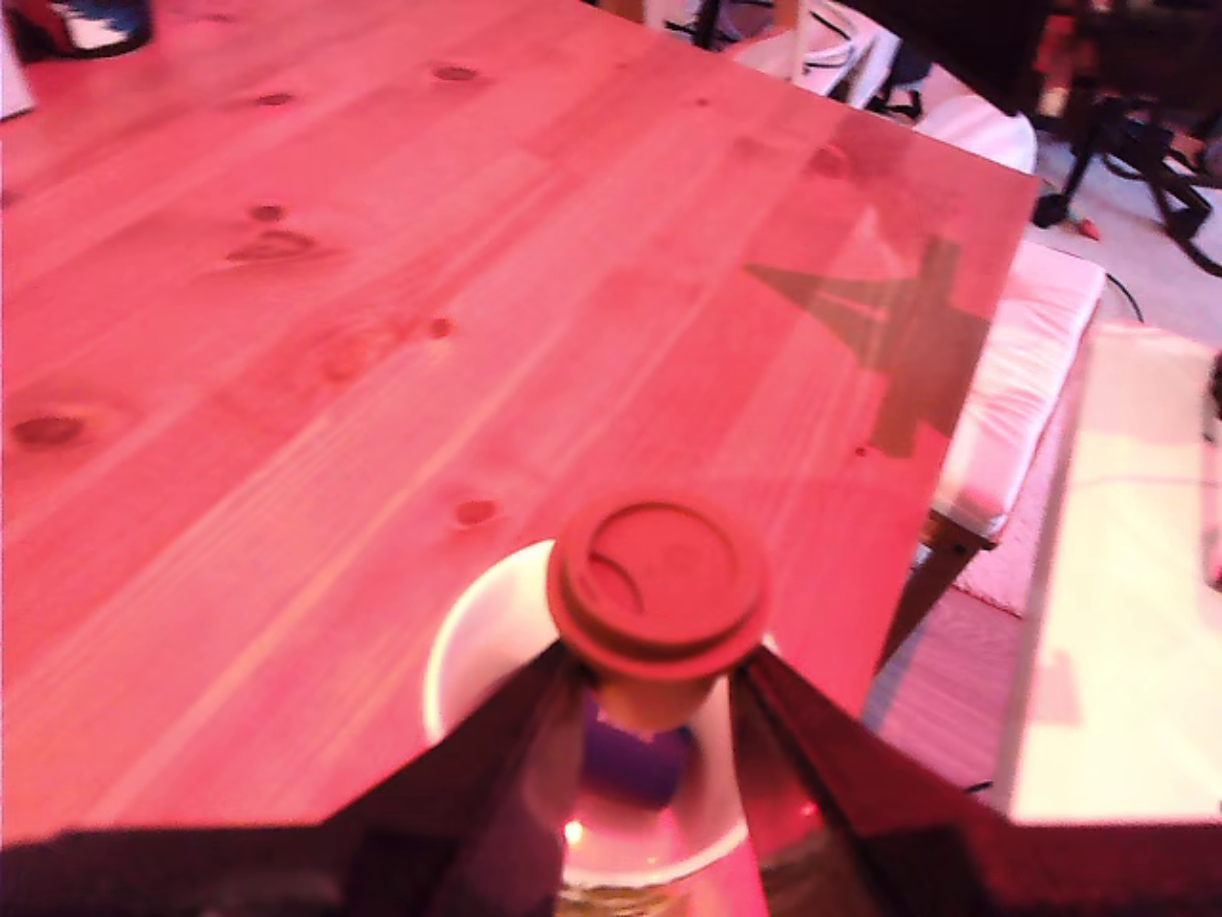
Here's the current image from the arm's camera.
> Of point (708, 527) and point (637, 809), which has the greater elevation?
point (708, 527)
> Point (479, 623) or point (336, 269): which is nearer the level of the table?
point (336, 269)
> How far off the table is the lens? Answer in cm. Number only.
25
